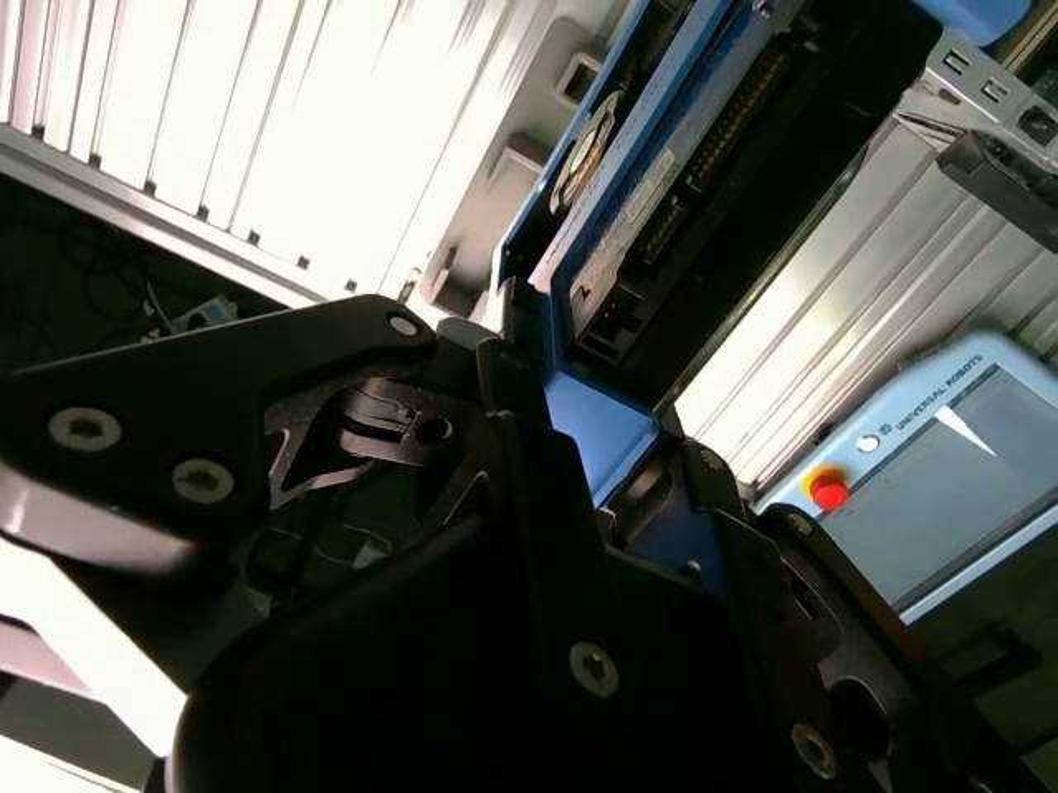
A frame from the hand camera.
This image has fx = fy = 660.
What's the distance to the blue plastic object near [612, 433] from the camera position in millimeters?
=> ~136 millimeters.
